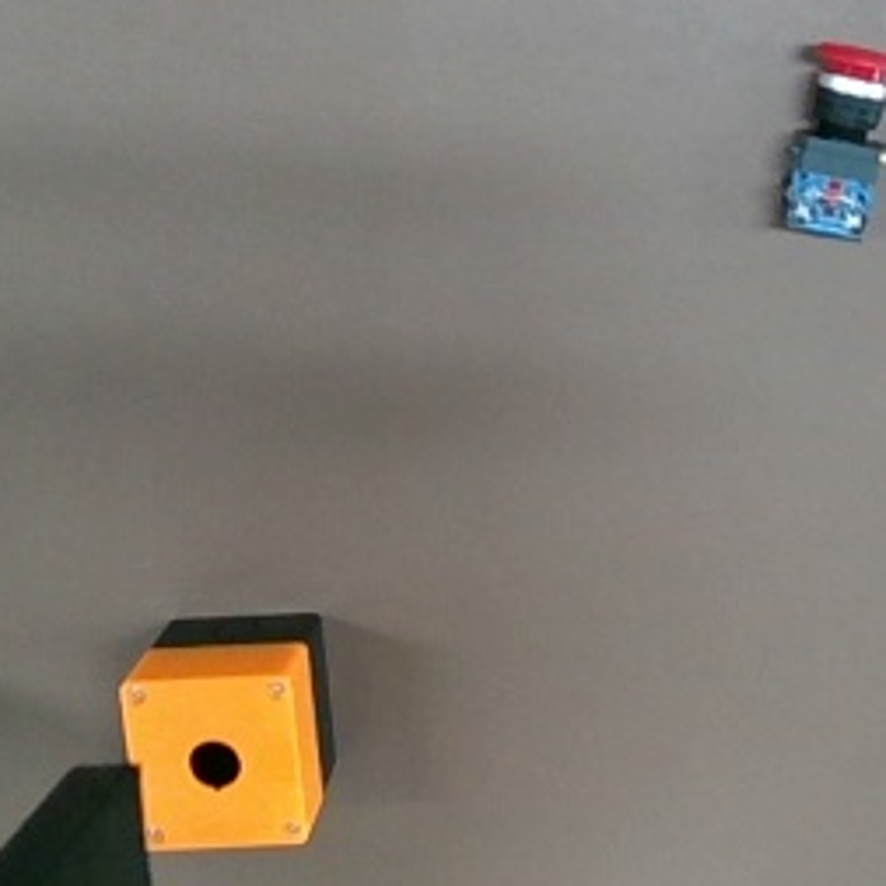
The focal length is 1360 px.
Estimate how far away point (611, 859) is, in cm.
64.1
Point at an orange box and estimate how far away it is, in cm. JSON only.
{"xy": [225, 705], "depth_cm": 55.9}
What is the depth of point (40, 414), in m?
0.598
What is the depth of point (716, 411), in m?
0.601
